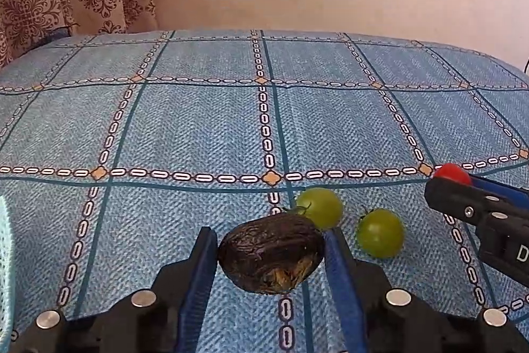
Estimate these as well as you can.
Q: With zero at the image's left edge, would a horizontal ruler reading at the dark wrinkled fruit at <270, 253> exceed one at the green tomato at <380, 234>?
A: No
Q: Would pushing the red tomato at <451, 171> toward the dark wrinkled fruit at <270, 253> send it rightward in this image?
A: No
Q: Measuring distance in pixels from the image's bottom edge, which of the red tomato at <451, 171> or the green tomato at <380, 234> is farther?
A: The red tomato
